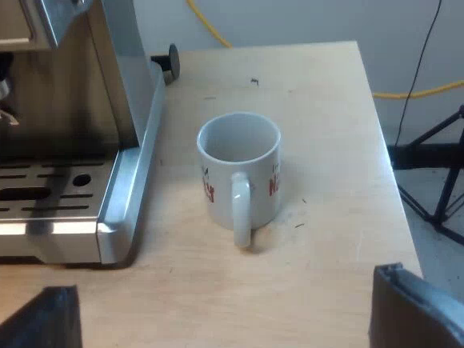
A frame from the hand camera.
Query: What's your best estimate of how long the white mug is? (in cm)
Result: 13.4
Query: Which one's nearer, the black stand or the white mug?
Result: white mug
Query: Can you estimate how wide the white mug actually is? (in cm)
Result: 7.4
